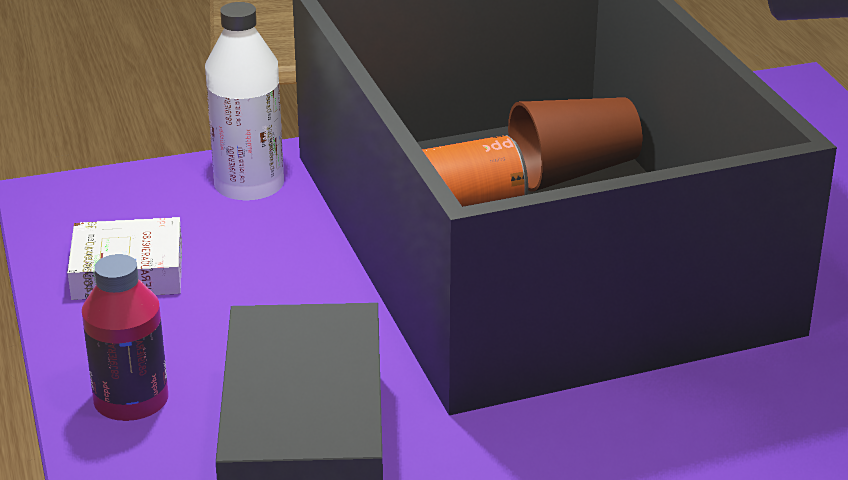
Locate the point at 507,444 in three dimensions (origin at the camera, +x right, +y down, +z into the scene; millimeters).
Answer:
(60, 147, 1241)

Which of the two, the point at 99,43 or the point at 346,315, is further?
the point at 99,43

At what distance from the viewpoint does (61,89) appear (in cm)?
342.2

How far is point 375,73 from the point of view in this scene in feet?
5.088

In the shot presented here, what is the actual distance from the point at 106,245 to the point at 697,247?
1.582 ft

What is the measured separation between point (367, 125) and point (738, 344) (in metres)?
0.333

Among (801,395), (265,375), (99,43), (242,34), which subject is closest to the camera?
(265,375)

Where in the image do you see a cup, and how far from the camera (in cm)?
(574,137), 149.1 cm

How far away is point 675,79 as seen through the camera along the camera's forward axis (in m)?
1.466

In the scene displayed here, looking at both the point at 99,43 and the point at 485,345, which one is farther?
the point at 99,43

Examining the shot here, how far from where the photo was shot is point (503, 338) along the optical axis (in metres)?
1.248

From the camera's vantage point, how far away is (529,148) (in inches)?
61.19

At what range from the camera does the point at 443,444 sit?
1.241m

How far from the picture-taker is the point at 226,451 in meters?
1.127

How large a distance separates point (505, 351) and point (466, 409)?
5.5cm

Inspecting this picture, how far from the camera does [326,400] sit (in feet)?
3.847

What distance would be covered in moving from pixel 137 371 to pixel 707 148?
0.509 m

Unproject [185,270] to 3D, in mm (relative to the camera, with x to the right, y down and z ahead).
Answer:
(-197, 25, 1430)
